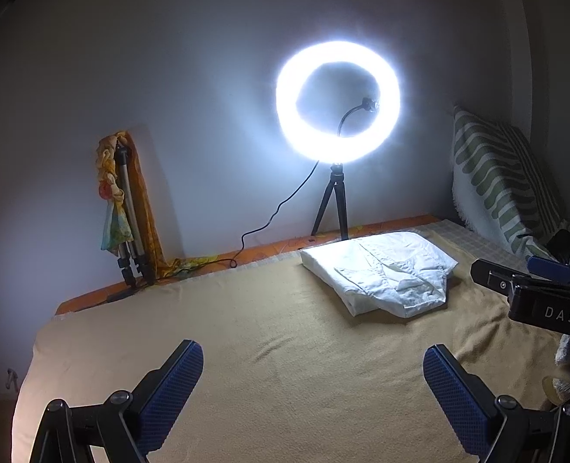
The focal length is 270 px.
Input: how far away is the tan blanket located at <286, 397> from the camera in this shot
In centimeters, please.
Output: around 25.6 centimetres
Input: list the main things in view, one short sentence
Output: A ring light on a tripod, a folded white garment, a tan cover, a striped pillow, a stand draped with colorful fabric, and black and blue gripper parts.
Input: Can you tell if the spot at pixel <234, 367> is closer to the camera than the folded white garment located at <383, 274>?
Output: yes
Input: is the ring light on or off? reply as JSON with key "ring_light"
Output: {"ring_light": "on"}
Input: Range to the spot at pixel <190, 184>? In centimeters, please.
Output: around 56.4 centimetres
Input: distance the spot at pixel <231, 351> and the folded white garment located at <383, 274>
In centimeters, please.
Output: around 28.4 centimetres
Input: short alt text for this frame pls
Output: Robot grippers over a bed with a folded white garment
